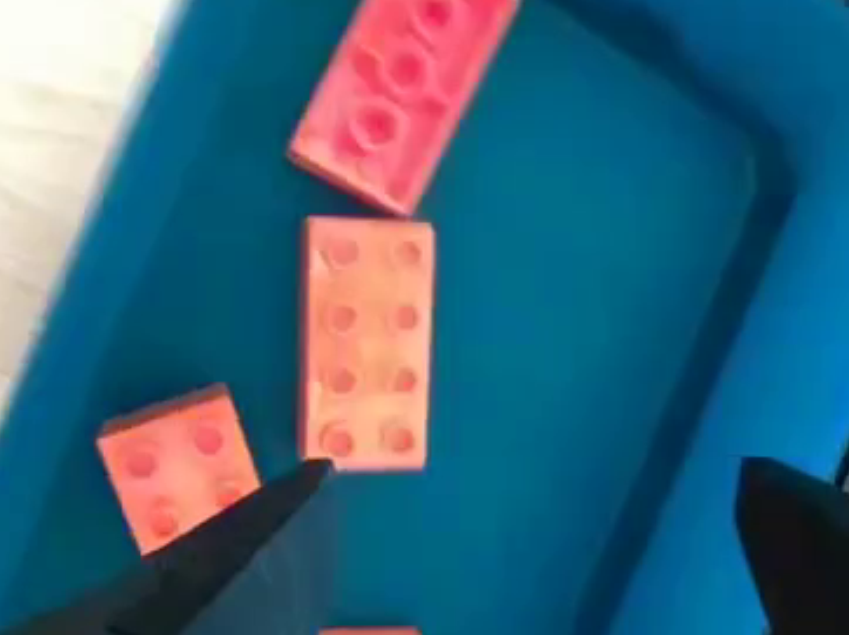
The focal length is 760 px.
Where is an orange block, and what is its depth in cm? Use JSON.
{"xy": [174, 451], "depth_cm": 17.5}
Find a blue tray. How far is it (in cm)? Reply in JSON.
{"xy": [686, 200], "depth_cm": 23.8}
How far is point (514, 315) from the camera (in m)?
0.225
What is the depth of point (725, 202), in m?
0.242
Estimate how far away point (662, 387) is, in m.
0.244
